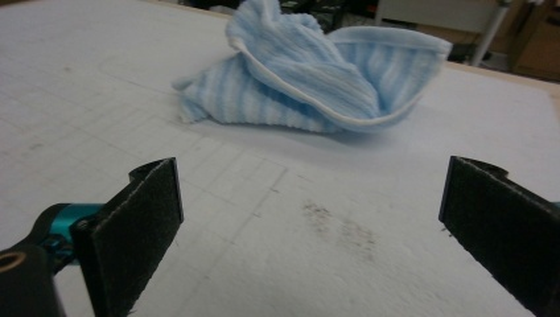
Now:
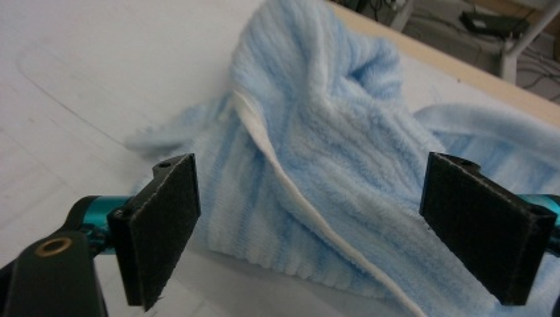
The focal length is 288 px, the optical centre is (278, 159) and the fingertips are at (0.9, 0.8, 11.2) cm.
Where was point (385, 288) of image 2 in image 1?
[317, 112]
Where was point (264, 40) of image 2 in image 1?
[240, 14]
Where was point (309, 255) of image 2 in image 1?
[277, 108]
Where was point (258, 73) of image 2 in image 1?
[239, 29]
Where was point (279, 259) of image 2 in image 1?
[261, 111]
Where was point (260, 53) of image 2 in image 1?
[239, 20]
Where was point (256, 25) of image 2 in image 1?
[237, 11]
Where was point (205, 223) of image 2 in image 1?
[221, 99]
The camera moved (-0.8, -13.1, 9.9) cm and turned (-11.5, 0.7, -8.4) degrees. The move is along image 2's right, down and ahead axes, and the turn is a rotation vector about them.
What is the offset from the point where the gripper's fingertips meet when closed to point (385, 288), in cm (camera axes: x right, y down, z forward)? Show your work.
Match in image 1: (317, 112)
Lens distortion: small
With the camera's turn undone = (317, 112) rotated by (11.5, -0.7, 8.4) degrees = (327, 57)
Shift in y = 57 - 288 = -231 px
Pixels from centre = 57 - 159 = -102 px
Depth = (focal length * move down - pixels from centre * move ahead) / shift = (288 * (-13.1) - (-102) * 9.9) / (-231) = (-3772.8 - (-1009.8)) / (-231) = -2763 / (-231) = 12.0 cm
Right of the camera = (x - centre x) * depth / focal length = (385 - 278) * 12.0 / 288 = 4.5 cm
Down from the camera = (y - centre y) * depth / focal length = (288 - 159) * 12.0 / 288 = 5.4 cm
From the fingertips = (right, down, depth) - fingertips = (4.5, 5.4, 12.0) - (0.9, 0.8, 11.2) = (3.6, 4.6, 0.8) cm
Between the fingers? no
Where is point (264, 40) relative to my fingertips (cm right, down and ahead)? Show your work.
Match in image 1: (240, 14)
Lens distortion: small
With the camera's turn undone = (240, 14) rotated by (11.5, -0.7, 8.4) degrees = (260, -73)
Shift in y = -73 - 40 = -113 px
Pixels from centre = -73 - 159 = -232 px
Depth = (focal length * move down - pixels from centre * move ahead) / shift = (288 * (-13.1) - (-232) * 9.9) / (-113) = (-3772.8 - (-2296.8)) / (-113) = -1476 / (-113) = 13.1 cm
Right of the camera = (x - centre x) * depth / focal length = (264 - 278) * 13.1 / 288 = -0.6 cm
Down from the camera = (y - centre y) * depth / focal length = (40 - 159) * 13.1 / 288 = -5.4 cm
From the fingertips = (right, down, depth) - fingertips = (-0.6, -5.4, 13.1) - (0.9, 0.8, 11.2) = (-1.5, -6.2, 1.9) cm
Between the fingers? no
